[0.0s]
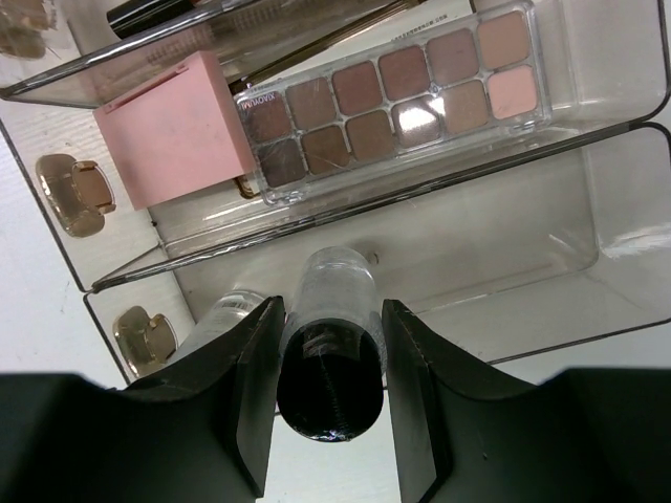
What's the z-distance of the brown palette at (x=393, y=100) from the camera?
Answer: roughly 17.7 centimetres
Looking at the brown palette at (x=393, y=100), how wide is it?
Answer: roughly 4.5 centimetres
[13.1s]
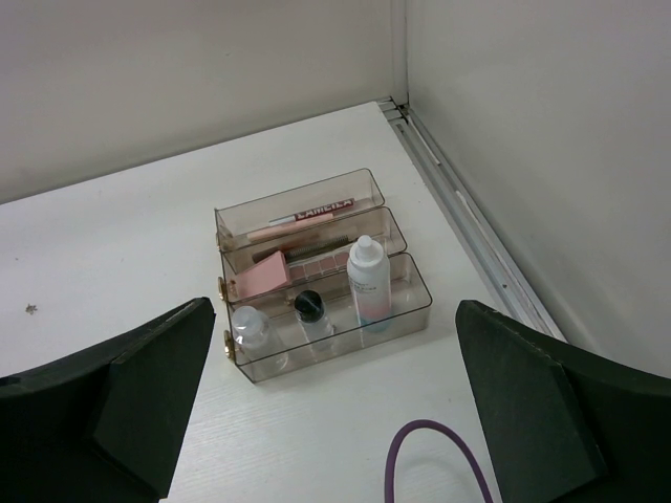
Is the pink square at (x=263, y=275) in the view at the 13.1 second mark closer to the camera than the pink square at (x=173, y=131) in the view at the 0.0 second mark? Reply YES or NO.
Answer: NO
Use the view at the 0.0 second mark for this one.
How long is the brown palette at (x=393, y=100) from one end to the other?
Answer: roughly 12.5 centimetres
